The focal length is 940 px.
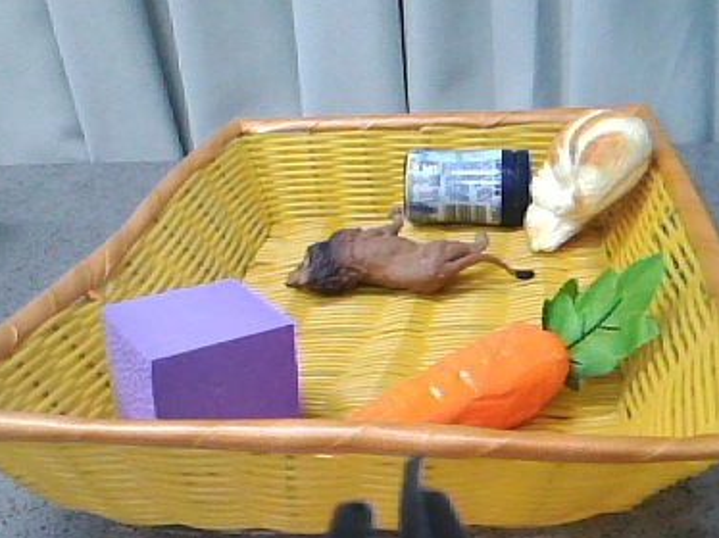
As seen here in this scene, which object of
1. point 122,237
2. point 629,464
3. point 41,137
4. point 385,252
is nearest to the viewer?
point 629,464

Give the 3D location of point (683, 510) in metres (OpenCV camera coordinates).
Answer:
(0.125, 0.093, 0.361)

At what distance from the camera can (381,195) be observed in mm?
646

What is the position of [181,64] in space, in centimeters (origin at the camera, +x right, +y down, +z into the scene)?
(-14.4, -16.6, 78.2)

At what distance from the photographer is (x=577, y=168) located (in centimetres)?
50.9

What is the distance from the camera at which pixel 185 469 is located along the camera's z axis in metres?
0.310

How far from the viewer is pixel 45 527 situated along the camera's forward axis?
0.386 meters

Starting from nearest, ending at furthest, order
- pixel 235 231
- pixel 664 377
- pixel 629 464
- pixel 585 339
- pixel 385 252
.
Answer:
pixel 629 464
pixel 664 377
pixel 585 339
pixel 385 252
pixel 235 231

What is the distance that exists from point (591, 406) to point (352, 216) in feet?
0.905

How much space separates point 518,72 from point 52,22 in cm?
37.5

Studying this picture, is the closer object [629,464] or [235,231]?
[629,464]

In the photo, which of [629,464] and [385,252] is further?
[385,252]

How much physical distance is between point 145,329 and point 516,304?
23.3cm

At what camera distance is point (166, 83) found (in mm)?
806

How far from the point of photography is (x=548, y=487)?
303 mm

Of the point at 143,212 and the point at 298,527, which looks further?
the point at 143,212

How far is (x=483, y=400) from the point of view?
14.05 inches

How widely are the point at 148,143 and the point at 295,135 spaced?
0.232m

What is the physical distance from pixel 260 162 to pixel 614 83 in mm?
294

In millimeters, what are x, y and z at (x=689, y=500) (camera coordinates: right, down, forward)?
(129, 90, 365)

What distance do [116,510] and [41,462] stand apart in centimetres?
3.7

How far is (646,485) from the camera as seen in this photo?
30.1cm

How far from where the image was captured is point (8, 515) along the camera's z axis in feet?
1.295
